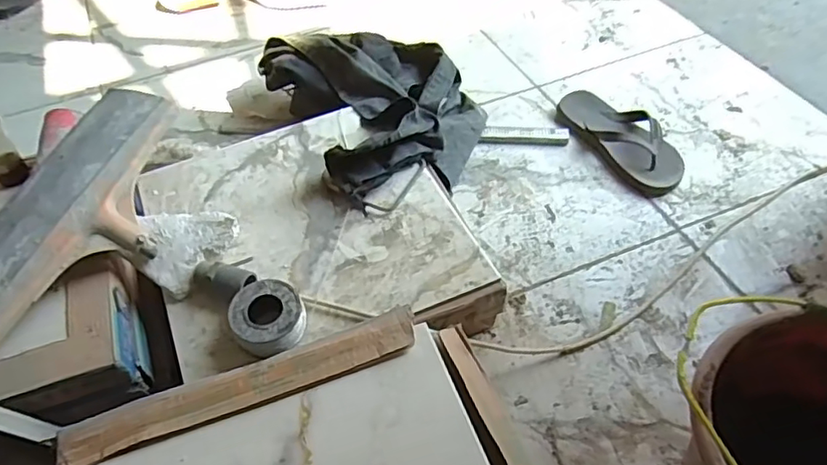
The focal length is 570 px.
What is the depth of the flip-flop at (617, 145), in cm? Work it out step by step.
Endpoints: (571, 91), (676, 186)
Physical size ~ 24.7 cm
Apparent size = sqrt((676 - 571)**2 + (186 - 91)**2) = 142 px
Depth = focal length * physical size / apparent size = 570 * 24.7 / 142 = 99.1 cm
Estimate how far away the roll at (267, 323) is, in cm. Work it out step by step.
Endpoints: (227, 318), (307, 318)
Physical size ~ 9.4 cm
Apparent size = 307 - 227 = 80 px
Depth = focal length * physical size / apparent size = 570 * 9.4 / 80 = 67.0 cm
